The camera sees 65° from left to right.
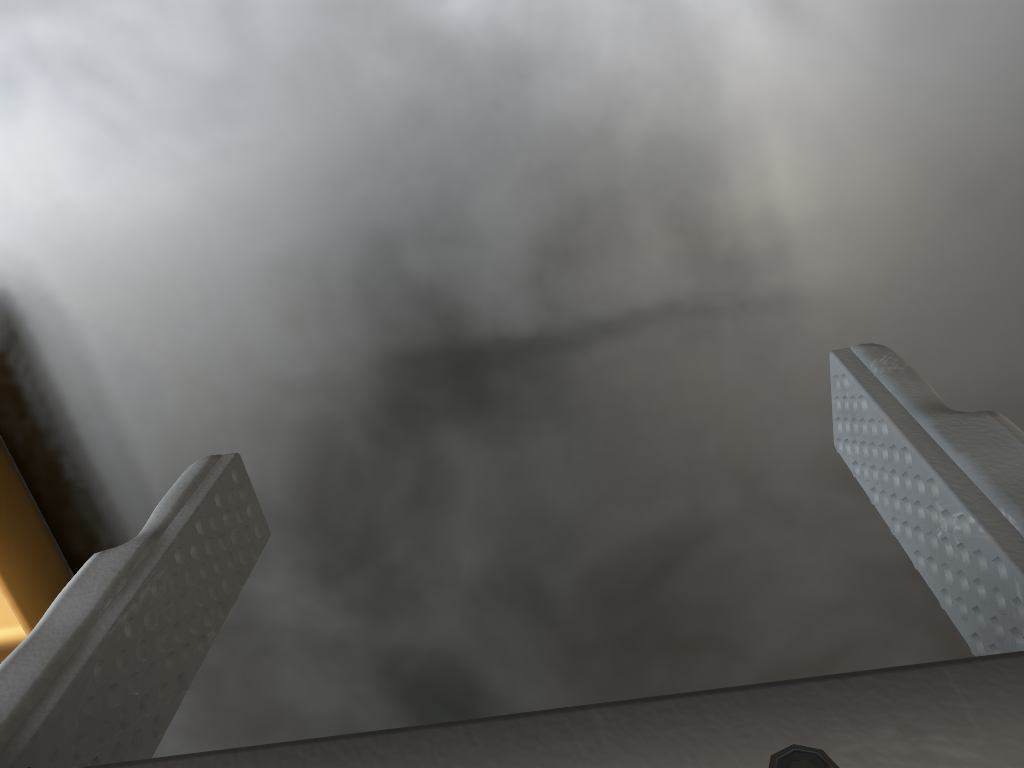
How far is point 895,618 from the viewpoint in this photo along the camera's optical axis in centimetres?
23.0

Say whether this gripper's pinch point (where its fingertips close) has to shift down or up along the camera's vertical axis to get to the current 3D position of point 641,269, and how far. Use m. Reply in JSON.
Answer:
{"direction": "up", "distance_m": 0.040}

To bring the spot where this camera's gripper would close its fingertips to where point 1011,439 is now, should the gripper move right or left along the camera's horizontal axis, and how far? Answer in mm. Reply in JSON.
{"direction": "right", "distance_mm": 62}

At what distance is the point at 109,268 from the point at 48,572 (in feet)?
0.295

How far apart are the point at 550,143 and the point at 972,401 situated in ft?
0.408

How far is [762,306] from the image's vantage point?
7.62 inches

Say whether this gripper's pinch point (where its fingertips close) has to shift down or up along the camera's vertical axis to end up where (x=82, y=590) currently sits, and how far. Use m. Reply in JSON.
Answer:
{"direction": "down", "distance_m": 0.018}

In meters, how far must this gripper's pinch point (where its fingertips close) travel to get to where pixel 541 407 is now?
0.055

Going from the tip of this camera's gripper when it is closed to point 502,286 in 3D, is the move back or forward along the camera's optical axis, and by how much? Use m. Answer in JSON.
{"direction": "forward", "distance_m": 0.042}

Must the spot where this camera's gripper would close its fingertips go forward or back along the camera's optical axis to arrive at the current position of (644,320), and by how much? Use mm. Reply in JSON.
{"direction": "forward", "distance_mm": 44}

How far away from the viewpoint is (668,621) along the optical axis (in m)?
0.234

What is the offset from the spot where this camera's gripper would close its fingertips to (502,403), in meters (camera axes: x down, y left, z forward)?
(-0.007, 0.006, 0.055)

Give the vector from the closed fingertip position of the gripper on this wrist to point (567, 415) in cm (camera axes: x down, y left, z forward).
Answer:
(-0.4, -1.1, 5.6)

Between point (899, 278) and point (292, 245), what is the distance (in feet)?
0.476

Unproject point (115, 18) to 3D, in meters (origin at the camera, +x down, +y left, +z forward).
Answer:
(-0.079, 0.086, 0.173)

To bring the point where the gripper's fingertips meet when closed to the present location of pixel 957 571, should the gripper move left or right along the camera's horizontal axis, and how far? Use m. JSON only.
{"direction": "right", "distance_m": 0.053}

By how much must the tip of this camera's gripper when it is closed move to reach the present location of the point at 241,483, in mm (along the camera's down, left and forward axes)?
(7, 56, 1)

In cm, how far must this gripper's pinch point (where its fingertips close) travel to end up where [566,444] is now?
6.0

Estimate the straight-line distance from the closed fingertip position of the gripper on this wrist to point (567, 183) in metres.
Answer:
0.067

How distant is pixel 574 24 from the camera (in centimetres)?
17.0
